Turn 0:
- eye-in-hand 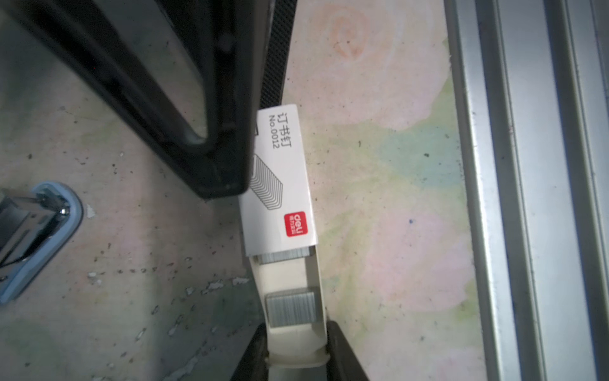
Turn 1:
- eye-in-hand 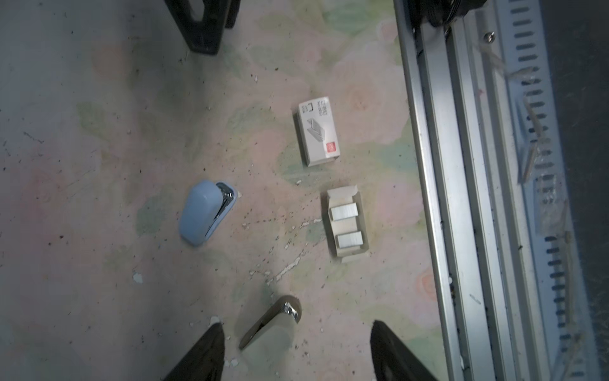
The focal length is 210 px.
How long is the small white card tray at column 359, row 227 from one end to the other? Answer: 2.5 inches
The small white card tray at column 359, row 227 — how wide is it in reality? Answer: 1.3 inches
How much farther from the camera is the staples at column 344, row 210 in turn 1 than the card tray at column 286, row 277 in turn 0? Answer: 4.7 inches
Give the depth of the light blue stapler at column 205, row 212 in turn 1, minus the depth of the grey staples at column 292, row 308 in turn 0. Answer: 3.8 inches
